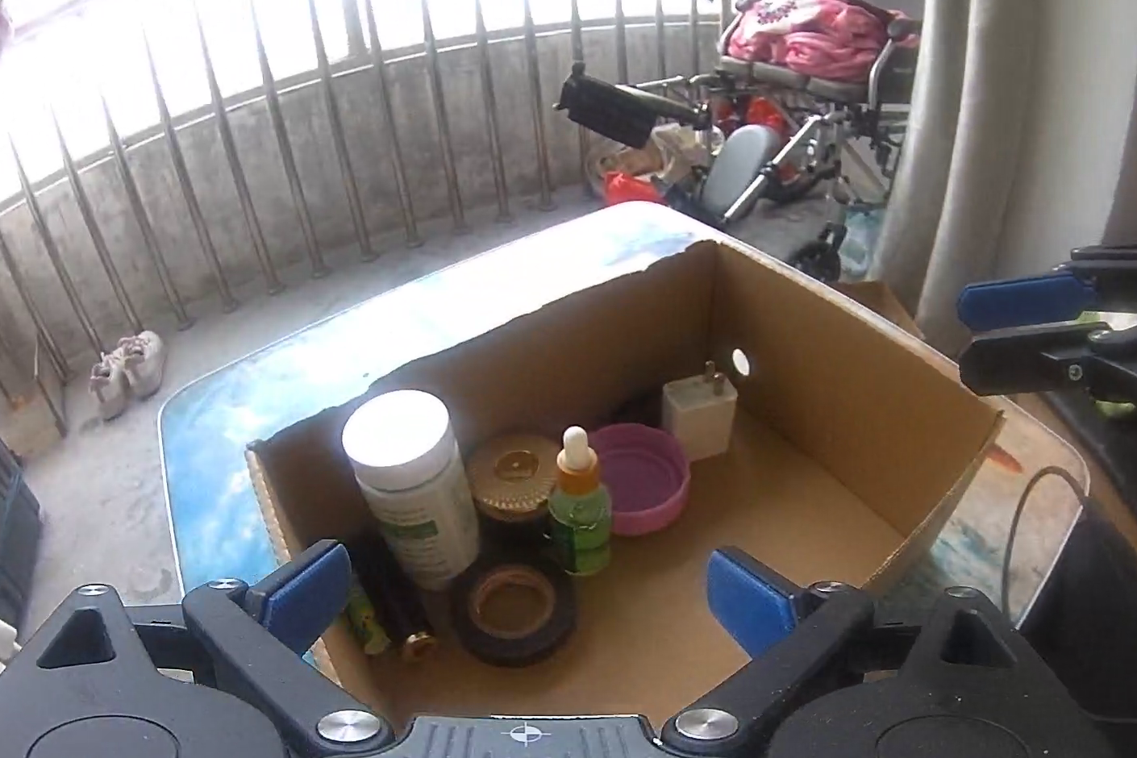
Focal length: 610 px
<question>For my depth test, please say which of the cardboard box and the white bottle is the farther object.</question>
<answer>The cardboard box is further away.</answer>
